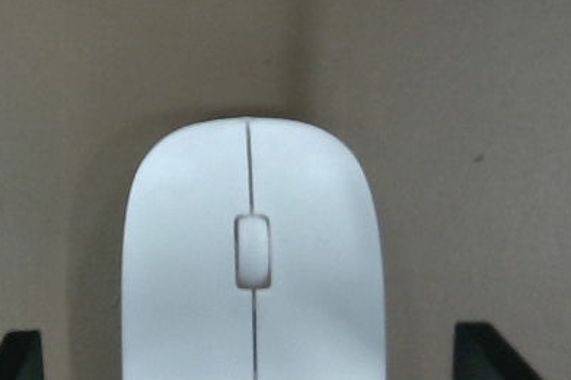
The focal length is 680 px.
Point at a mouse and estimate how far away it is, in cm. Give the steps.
Position in the image: (254, 302)
Opposite edges: (121, 281), (382, 281)
Span in the image = 382 - 121 = 261 px
Actual span ≈ 5.6 cm
Depth = focal length × actual span / span in the image = 680 × 5.6 / 261 = 14.6 cm
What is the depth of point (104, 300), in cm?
17.1
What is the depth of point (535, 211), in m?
0.167
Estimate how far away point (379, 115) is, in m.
0.164
